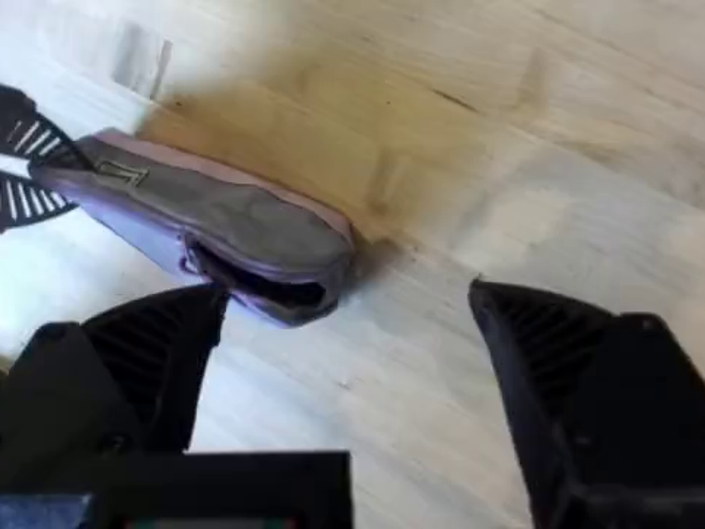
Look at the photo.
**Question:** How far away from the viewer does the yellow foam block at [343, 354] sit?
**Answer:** The camera can't see the yellow foam block from here.

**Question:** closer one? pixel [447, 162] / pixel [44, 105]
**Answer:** Pixel [447, 162].

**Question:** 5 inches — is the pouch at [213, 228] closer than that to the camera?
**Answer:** No.

